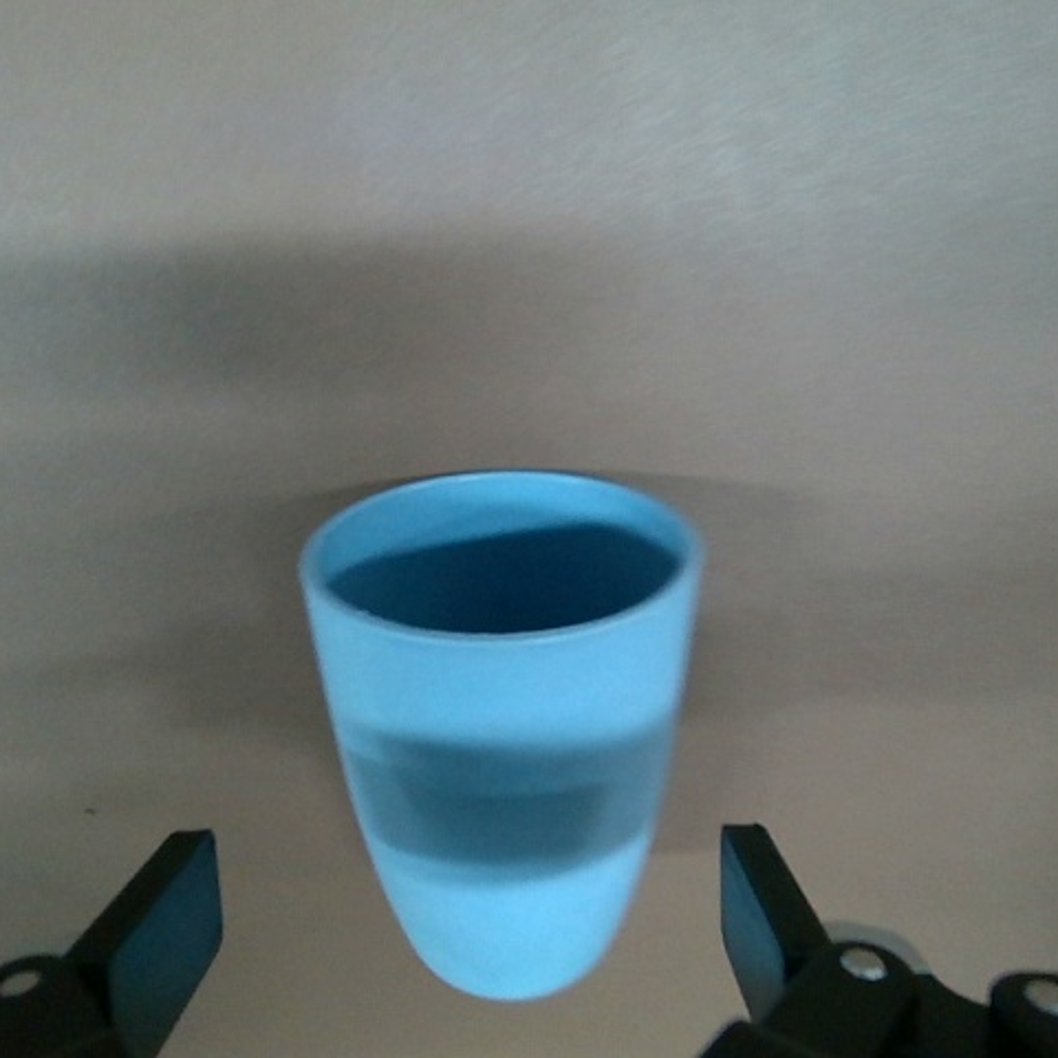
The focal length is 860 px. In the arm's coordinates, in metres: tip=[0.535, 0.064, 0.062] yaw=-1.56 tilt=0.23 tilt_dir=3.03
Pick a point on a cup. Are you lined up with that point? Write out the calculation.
Cup: at (501, 728)
Spot straight below the gripper: (474, 821)
Gap right in the picture ≈ 0.006 m
Gap up in the picture ≈ 0.023 m
Picture right, in the arm's axes = (cos(yaw), sin(yaw)) = (cos(-1.56), sin(-1.56)) = (0.011, -1.000)
Picture up, in the arm's axes = (-sin(yaw), cos(yaw)) = (1.000, 0.011)
Move = gap right · picture right + gap up · picture up = 0.006 · (0.011, -1.000) + 0.023 · (1.000, 0.011) = (0.023, -0.006) m
New position = tip + move = (0.535, 0.064) + (0.023, -0.006) = (0.558, 0.058) m
Distance to move = √(0.023² + (-0.006)²) = 0.024 m
Lined up (within 0.02 m)? 0.024 ≥ 0.02, so no
